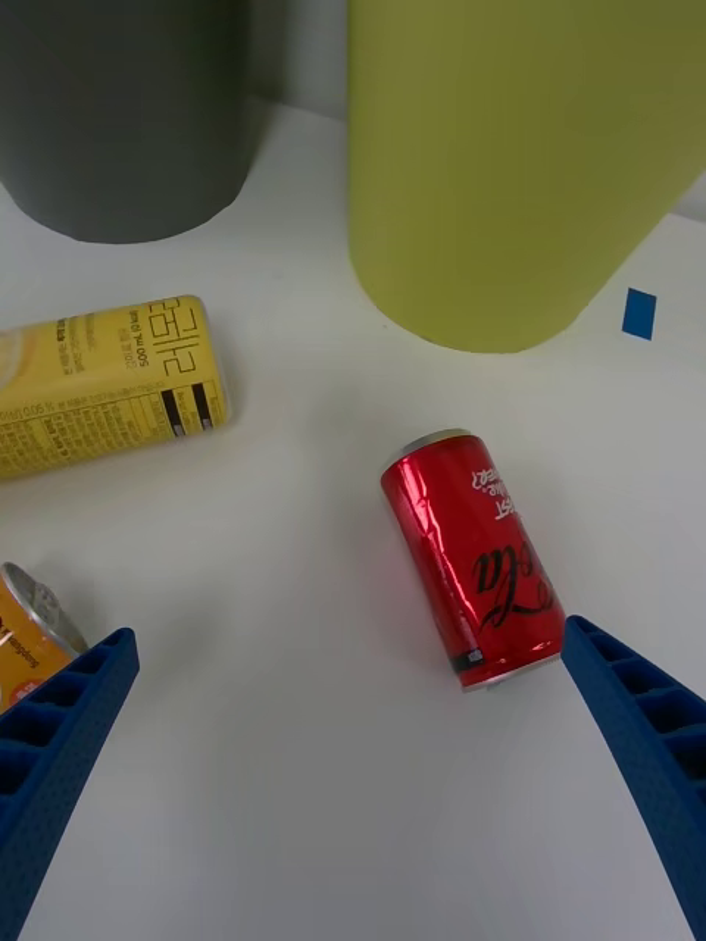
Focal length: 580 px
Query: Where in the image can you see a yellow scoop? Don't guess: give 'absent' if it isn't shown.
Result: absent
